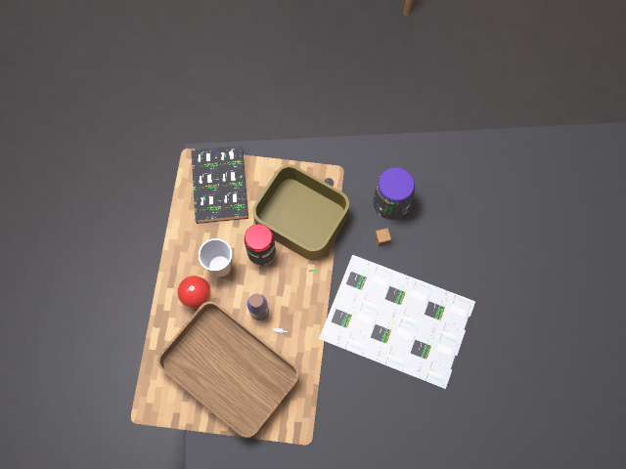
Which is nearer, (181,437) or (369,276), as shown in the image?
(369,276)

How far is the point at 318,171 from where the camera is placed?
1821 mm

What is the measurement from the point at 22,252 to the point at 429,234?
55.88 inches

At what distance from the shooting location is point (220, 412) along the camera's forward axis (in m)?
1.642

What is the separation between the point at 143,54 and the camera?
2.725m

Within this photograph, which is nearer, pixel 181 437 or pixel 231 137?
pixel 181 437

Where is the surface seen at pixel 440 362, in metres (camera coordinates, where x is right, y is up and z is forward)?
(0.281, -0.283, 1.680)

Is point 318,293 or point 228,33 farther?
point 228,33

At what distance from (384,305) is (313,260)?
0.192 m

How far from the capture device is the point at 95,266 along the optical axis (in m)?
2.480

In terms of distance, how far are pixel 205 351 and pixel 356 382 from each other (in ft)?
1.110

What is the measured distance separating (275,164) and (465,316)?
0.568 metres

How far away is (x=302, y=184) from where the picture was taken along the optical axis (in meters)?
1.806

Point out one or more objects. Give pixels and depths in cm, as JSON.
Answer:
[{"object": "bin", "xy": [301, 211], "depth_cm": 178.6}, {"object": "tray", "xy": [229, 369], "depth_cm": 167.1}]

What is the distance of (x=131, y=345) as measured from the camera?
240.0 cm

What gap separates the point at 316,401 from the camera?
165.4cm

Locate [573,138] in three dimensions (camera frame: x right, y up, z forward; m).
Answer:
(0.633, 0.234, 1.854)

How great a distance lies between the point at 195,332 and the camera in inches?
66.79
